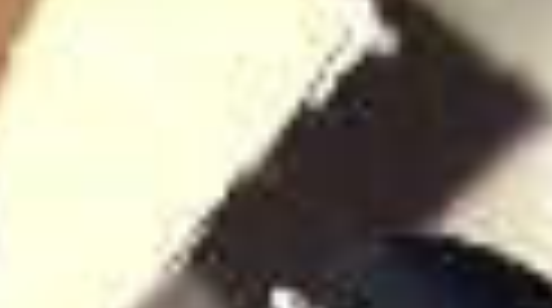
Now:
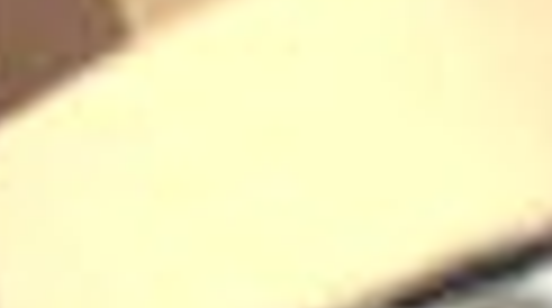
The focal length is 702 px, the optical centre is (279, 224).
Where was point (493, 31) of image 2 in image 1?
[53, 188]
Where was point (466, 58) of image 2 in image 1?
[44, 217]
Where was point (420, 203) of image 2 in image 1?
out of view
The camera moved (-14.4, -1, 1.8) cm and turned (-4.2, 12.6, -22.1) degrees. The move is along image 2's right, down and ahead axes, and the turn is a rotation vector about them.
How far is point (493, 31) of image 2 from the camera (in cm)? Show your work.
Match in image 1: (53, 188)
Lens distortion: too large to triangulate
Depth by eye ≈ 15.8 cm
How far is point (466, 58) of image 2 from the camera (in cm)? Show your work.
Match in image 1: (44, 217)
Lens distortion: too large to triangulate
Depth by eye ≈ 16.0 cm
